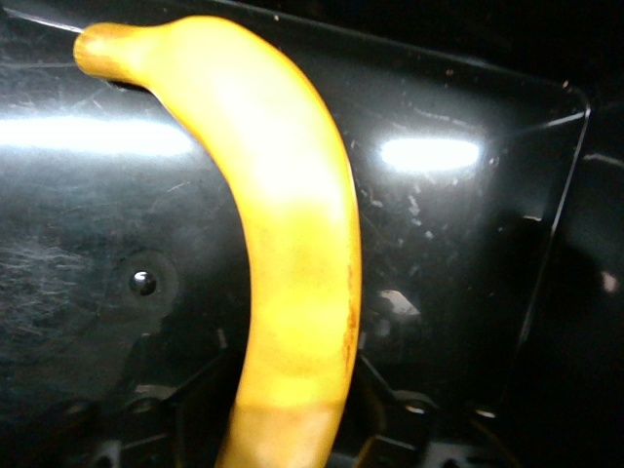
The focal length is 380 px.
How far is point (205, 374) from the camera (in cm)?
13.5
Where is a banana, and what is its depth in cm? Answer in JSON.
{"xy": [244, 99], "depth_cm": 10.2}
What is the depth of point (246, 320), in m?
0.14
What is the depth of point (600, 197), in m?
0.13
